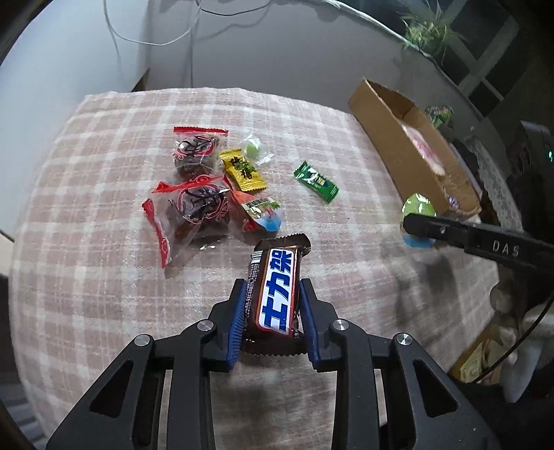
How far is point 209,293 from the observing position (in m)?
0.14

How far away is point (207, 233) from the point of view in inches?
6.13

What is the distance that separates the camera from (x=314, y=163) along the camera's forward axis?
22.1 cm

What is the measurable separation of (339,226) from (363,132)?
194 mm

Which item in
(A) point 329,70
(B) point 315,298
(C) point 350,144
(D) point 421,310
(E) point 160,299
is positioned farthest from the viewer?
(A) point 329,70

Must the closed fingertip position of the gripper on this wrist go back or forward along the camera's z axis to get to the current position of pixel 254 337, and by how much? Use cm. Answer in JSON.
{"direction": "back", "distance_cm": 3.9}

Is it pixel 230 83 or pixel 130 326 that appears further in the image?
pixel 230 83

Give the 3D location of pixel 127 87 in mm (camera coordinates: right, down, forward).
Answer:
(-361, -356, 345)

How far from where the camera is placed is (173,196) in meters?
0.13

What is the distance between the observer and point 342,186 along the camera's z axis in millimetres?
220

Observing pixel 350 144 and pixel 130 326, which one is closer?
pixel 130 326

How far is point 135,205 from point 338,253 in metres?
0.18

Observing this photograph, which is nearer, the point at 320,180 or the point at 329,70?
the point at 320,180

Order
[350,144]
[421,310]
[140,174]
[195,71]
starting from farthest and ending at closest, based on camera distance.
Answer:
[195,71] → [350,144] → [421,310] → [140,174]

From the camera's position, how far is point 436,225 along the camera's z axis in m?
0.13

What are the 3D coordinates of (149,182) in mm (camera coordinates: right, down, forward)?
(-107, -42, 159)

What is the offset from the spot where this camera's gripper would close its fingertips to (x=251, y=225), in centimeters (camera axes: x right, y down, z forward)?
(-1.5, -3.8, 2.0)

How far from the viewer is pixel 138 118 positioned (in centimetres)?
18.3

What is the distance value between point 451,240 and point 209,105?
0.928ft

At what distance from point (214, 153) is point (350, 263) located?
15.1cm

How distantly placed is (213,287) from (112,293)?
7.8 centimetres

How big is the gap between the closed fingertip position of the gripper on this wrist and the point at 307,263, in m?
0.05

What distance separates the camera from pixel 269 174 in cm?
19.7

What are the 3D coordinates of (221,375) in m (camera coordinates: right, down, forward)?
(-0.035, 0.097, 0.116)

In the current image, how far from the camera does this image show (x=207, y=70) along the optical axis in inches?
19.88

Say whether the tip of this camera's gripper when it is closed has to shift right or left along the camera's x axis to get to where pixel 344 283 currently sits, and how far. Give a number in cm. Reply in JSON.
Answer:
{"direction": "right", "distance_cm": 6.1}

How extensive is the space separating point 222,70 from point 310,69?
0.28 metres
